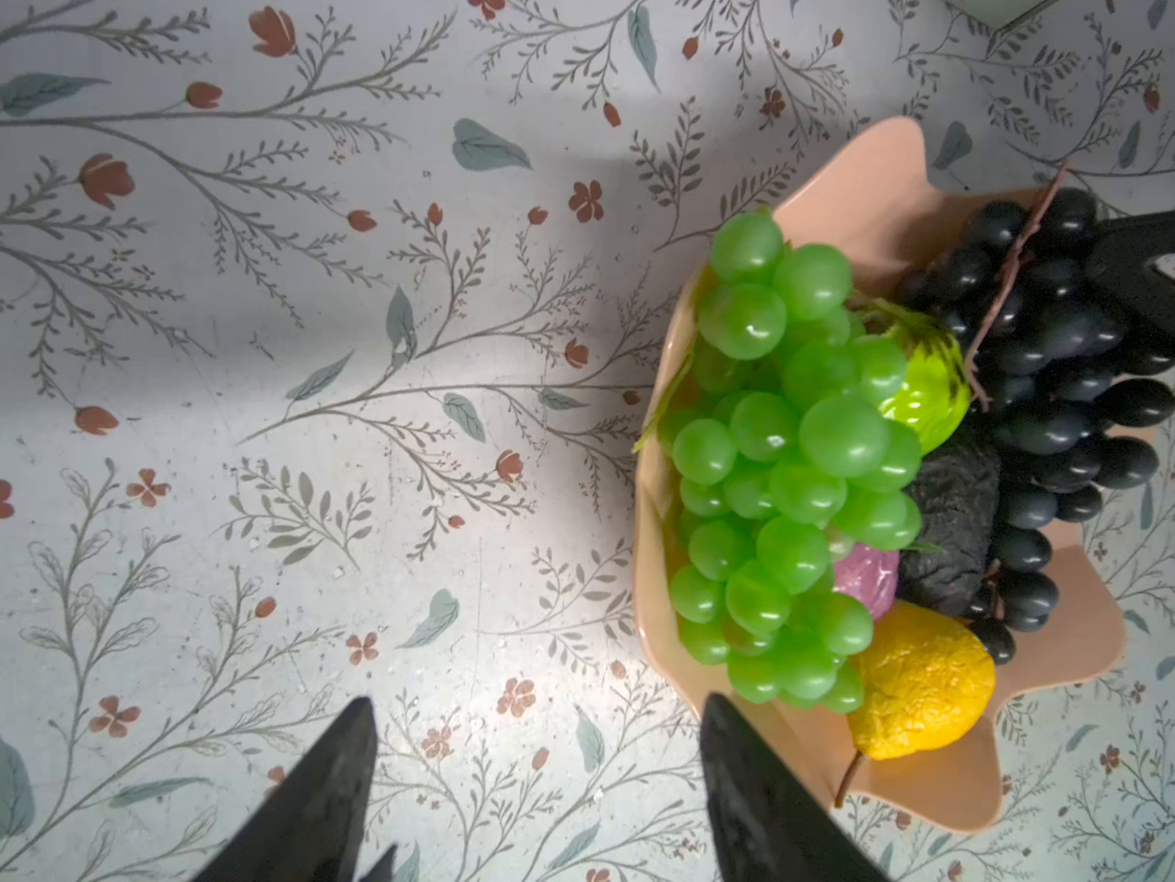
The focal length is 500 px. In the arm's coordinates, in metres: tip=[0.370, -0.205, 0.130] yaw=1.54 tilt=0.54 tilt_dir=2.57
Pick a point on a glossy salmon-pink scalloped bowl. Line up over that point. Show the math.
Glossy salmon-pink scalloped bowl: pixel (869, 206)
Going straight down, the gripper lands at: (453, 568)
Error right in the image ≈ 0.155 m
Error up in the image ≈ 0.135 m
Image right, in the arm's axes = (cos(yaw), sin(yaw)) = (cos(1.54), sin(1.54)) = (0.031, 1.000)
Image up, in the arm's axes = (-sin(yaw), cos(yaw)) = (-1.000, 0.031)
Move = error right × image right + error up × image up = 0.155 × (0.031, 1.000) + 0.135 × (-1.000, 0.031) = (-0.130, 0.159) m
Goal = tip + move = (0.370, -0.205) + (-0.130, 0.159) = (0.240, -0.046) m
Length of the move = √((-0.130)² + 0.159²) = 0.205 m
Lined up before the move (within 0.02 m)? 0.205 ≥ 0.02, so no
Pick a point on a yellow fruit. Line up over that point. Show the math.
Yellow fruit: pixel (924, 666)
Going straight down, the gripper lands at: (453, 568)
Error right in the image ≈ 0.164 m
Error up in the image ≈ -0.029 m
Image right, in the arm's axes = (cos(yaw), sin(yaw)) = (cos(1.54), sin(1.54)) = (0.031, 1.000)
Image up, in the arm's axes = (-sin(yaw), cos(yaw)) = (-1.000, 0.031)
Move = error right × image right + error up × image up = 0.164 × (0.031, 1.000) + (-0.029) × (-1.000, 0.031) = (0.034, 0.163) m
Goal = tip + move = (0.370, -0.205) + (0.034, 0.163) = (0.404, -0.042) m
Length of the move = √(0.034² + 0.163²) = 0.167 m
Lined up before the move (within 0.02 m)? 0.167 ≥ 0.02, so no
